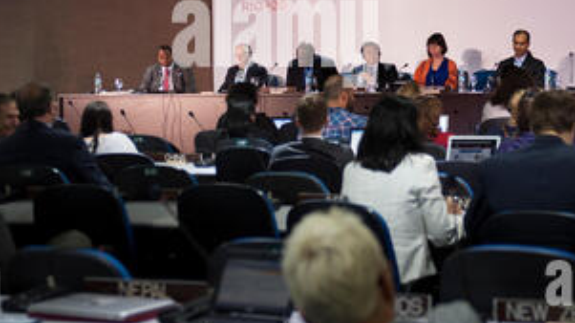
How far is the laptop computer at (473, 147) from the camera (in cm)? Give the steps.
Edge pixels: (446, 148), (498, 149)
Actual size ≈ 27.1 cm
Size in the image = √((498 − 446)² + (149 − 148)²) = 52 px
Focal length ≈ 1040 px
Depth = focal length × actual size / size in the image = 1040 × 27.1 / 52 = 542.0 cm
